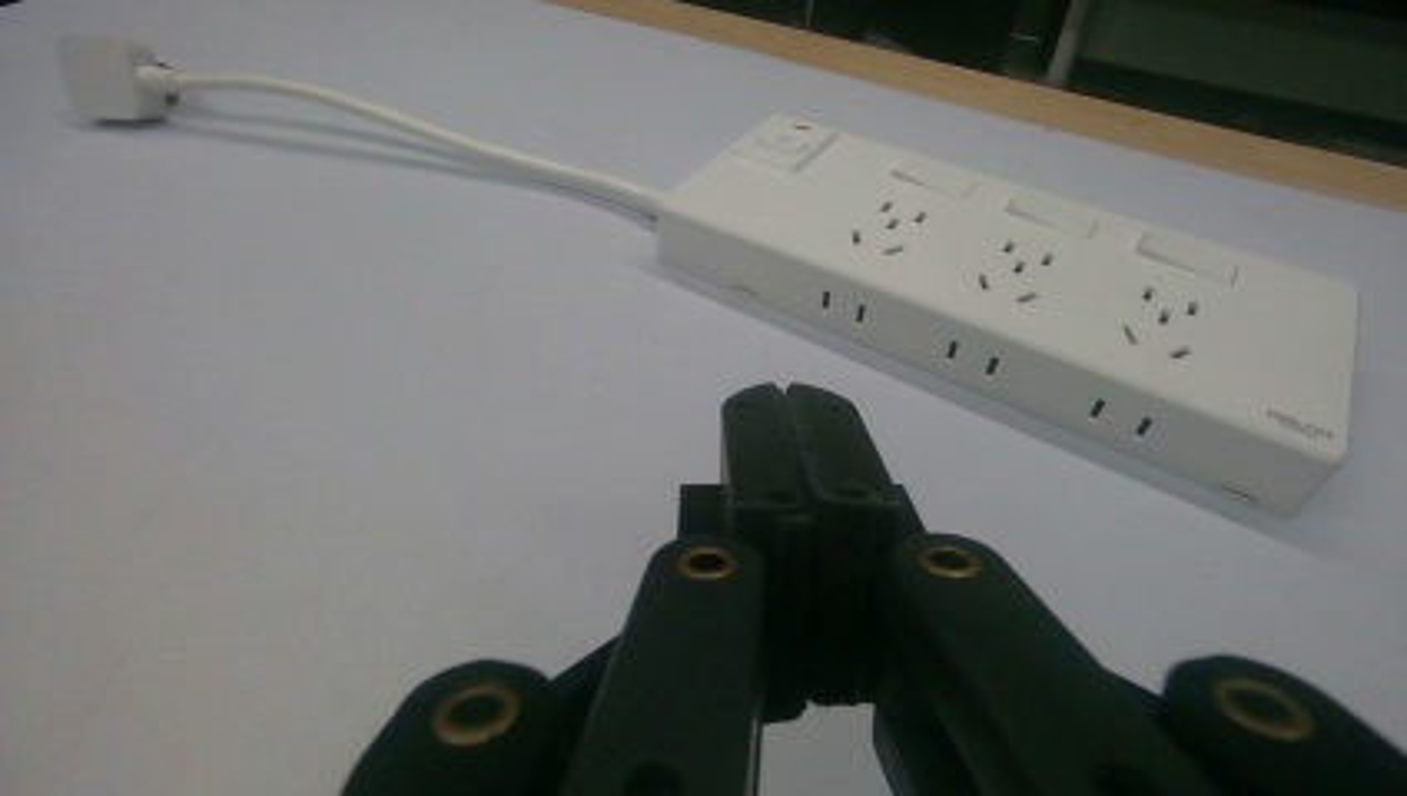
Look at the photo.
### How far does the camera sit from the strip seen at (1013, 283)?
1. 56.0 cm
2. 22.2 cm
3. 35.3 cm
2.

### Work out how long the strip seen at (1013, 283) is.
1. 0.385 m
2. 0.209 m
2.

